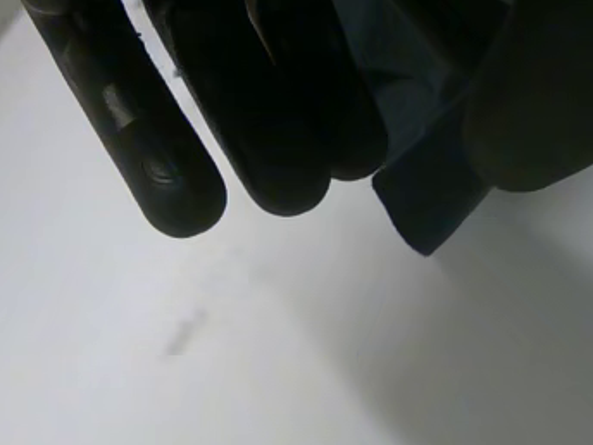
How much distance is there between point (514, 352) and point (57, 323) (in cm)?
28.7

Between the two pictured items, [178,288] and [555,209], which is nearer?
[555,209]

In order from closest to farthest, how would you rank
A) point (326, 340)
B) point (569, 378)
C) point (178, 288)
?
point (569, 378) < point (326, 340) < point (178, 288)

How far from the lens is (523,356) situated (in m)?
0.212

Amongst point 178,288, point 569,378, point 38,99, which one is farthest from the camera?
point 38,99

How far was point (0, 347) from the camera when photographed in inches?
17.39

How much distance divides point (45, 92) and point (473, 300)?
48.6cm

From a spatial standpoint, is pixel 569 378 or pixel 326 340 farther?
pixel 326 340

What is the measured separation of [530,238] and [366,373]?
3.04 inches

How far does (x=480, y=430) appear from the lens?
0.689 feet

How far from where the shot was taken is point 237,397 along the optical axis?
0.287 metres

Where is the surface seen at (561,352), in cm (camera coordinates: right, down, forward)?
(8.2, 4.1, 20.4)

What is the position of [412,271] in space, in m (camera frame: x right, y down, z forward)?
(0.045, 0.019, 0.255)

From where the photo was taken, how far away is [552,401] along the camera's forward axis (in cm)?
19.9

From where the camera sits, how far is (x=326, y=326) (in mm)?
271

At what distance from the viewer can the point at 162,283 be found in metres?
0.358

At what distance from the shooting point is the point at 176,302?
0.343m

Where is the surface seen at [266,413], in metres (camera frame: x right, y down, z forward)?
(-0.012, 0.076, 0.272)

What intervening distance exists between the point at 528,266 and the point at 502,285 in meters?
0.011

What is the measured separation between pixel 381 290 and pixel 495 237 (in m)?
0.050

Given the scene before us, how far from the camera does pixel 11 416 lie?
395 mm

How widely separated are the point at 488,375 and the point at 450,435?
0.023 metres
